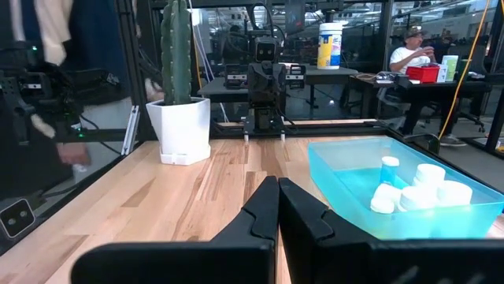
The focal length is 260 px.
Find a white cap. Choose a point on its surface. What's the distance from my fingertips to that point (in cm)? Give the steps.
Where the fingertips would meet: at (281, 186), depth ~ 10.9 cm
White cap: at (382, 205), depth ~ 31.9 cm
Ahead = object depth - fingertip depth = 31.9 - 10.9 = 21.0 cm
Right of the fingertips ~ 14.7 cm
Down from the fingertips ~ 6.0 cm
Distance = sqrt(ahead**2 + right**2 + down**2) = sqrt(21.0**2 + 14.7**2 + 6.0**2) = 26.3 cm
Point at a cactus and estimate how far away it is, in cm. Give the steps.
Position in the image: (176, 24)
Edges: (161, 52), (190, 52)
Apparent size = 190 - 161 = 29 px
True size ~ 6.1 cm
Depth = focal length * true size / apparent size = 260 * 6.1 / 29 = 54.7 cm
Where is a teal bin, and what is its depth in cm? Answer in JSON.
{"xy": [345, 161], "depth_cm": 55.2}
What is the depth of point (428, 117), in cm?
275.3
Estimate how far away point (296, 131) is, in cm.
80.0
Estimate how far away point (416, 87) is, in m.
2.306
